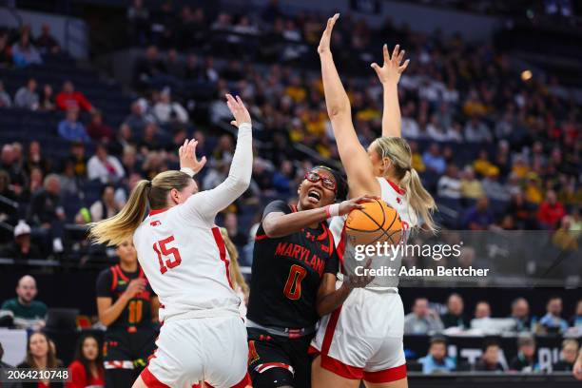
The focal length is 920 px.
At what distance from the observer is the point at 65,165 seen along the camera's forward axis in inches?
541

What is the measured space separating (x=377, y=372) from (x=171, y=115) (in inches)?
505

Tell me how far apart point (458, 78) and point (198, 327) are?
2133 centimetres

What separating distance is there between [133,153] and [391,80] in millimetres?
8880

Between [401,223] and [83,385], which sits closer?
[401,223]

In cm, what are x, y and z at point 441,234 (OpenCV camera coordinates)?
(107, 29, 649)

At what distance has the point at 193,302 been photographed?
502 centimetres

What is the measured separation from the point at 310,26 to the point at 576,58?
35.8ft

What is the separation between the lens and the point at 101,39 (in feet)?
72.0

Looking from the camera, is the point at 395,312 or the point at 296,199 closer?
the point at 395,312

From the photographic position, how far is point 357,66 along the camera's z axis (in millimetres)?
23422

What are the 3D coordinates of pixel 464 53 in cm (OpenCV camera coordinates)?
(503, -406, 2655)

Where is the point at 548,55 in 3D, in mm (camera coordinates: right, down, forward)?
(8228, -4426, 29312)

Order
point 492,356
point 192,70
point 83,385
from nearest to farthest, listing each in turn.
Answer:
point 83,385 → point 492,356 → point 192,70

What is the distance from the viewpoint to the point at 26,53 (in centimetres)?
1748

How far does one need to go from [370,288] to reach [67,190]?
887 centimetres

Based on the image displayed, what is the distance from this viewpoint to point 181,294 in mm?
5043

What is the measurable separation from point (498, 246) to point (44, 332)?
4365mm

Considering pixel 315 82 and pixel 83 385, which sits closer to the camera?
pixel 83 385

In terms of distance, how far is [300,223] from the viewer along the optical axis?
16.3ft

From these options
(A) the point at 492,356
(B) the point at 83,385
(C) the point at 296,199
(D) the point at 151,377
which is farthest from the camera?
(C) the point at 296,199

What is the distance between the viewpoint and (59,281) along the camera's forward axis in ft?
35.8

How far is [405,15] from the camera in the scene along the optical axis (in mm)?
27250
